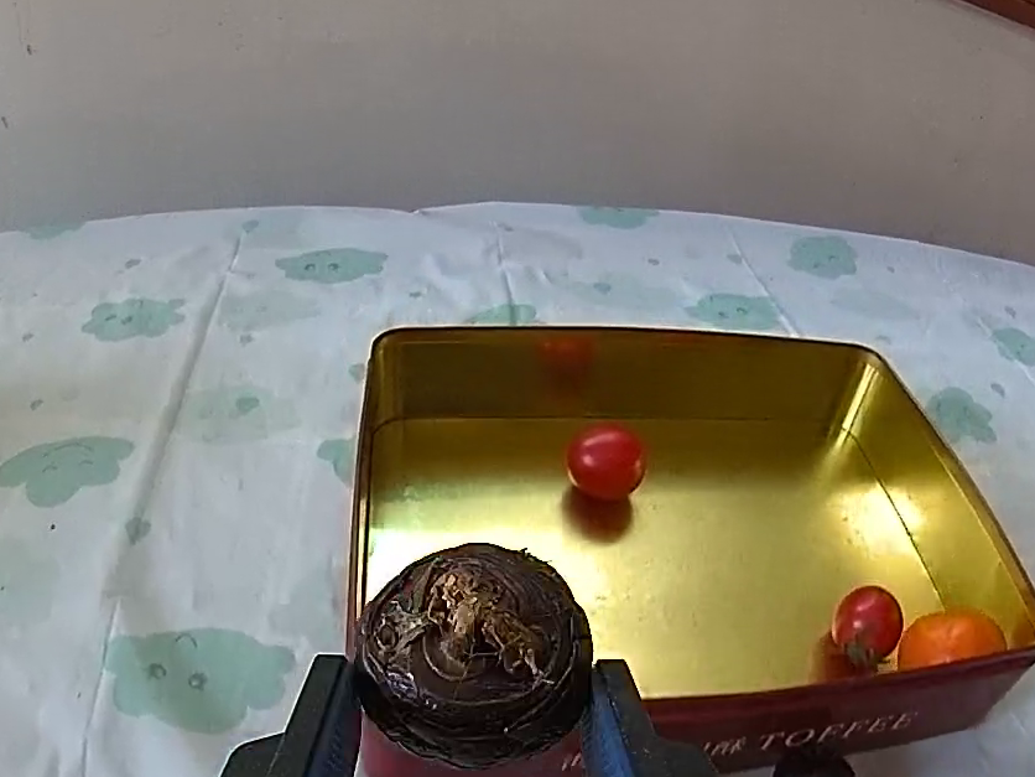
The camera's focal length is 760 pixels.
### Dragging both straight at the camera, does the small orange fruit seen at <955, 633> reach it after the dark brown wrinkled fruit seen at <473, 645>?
Yes

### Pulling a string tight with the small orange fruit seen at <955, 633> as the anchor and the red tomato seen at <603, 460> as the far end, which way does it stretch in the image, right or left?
Left

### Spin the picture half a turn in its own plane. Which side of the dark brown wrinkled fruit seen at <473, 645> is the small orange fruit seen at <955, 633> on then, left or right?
Left

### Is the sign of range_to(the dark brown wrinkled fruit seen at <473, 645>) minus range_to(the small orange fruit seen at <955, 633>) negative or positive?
Negative

